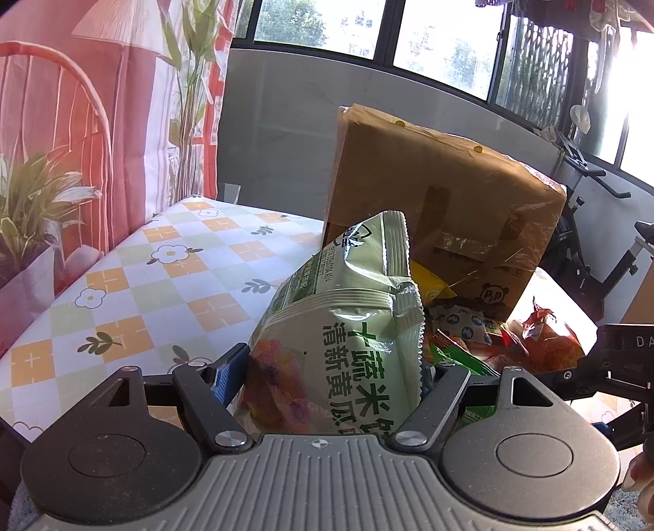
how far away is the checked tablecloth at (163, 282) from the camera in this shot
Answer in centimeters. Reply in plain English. The camera is 34.5cm from the checked tablecloth at (163, 282).
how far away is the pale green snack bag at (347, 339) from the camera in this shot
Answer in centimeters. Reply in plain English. The camera is 11.2cm from the pale green snack bag at (347, 339).
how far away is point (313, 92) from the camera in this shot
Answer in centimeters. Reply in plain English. The camera is 131.1cm from point (313, 92).
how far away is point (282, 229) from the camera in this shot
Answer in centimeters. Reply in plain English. The camera is 54.1cm from point (282, 229).
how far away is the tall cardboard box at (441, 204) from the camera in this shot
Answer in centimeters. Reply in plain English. The camera is 31.5cm from the tall cardboard box at (441, 204).
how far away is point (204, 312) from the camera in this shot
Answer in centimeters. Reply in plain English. The camera is 31.7cm from point (204, 312).
